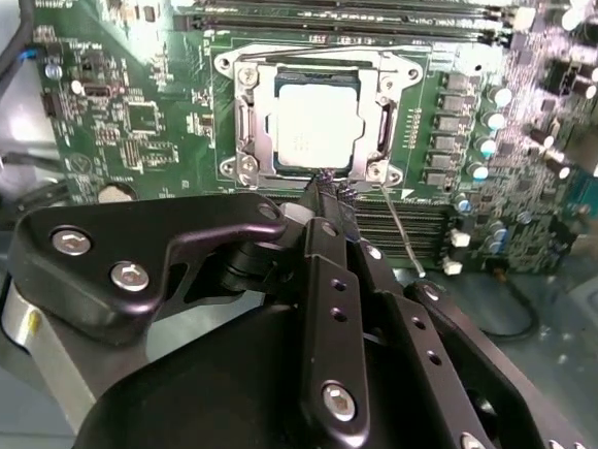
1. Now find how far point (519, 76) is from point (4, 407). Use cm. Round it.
28 cm
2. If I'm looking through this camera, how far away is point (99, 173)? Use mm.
234 mm
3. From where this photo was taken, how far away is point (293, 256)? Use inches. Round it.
4 in
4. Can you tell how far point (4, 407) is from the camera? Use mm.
173 mm
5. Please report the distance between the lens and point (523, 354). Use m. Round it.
0.21 m
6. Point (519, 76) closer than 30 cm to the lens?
yep
